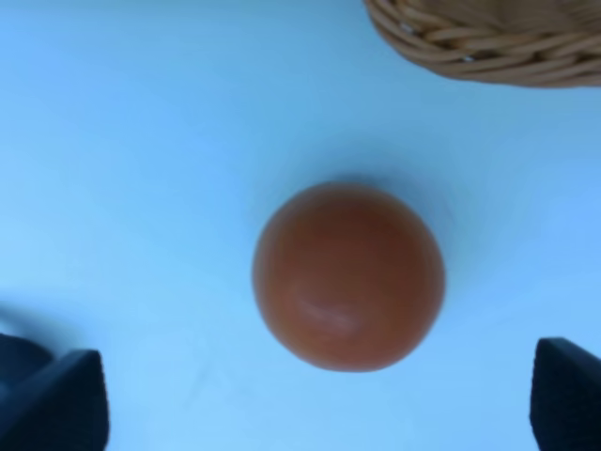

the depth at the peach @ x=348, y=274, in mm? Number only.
174
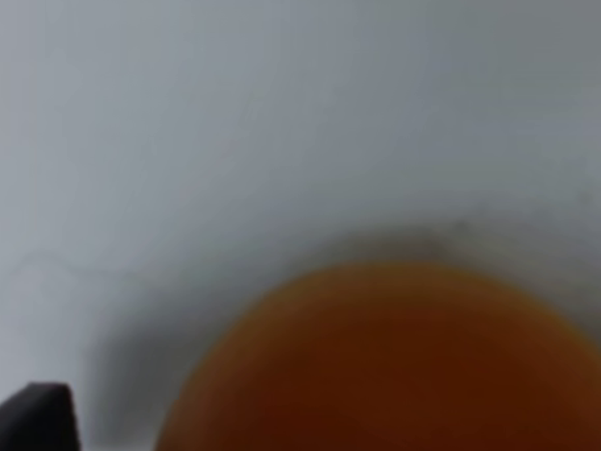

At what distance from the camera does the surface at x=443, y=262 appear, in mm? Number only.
129
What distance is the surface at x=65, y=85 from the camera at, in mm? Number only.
136
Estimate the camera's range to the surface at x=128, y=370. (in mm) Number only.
137
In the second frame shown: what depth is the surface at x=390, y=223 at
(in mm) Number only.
130
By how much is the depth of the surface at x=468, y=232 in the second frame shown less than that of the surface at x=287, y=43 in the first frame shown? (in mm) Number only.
90
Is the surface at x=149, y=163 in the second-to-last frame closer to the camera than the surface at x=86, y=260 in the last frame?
no
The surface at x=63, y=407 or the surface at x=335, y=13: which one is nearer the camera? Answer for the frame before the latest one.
surface at x=63, y=407
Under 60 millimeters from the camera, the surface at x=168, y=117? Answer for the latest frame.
no
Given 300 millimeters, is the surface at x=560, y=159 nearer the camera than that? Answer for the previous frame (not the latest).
yes
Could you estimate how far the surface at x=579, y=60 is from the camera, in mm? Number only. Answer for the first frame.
149
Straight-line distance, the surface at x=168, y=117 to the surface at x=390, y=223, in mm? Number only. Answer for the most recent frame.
41
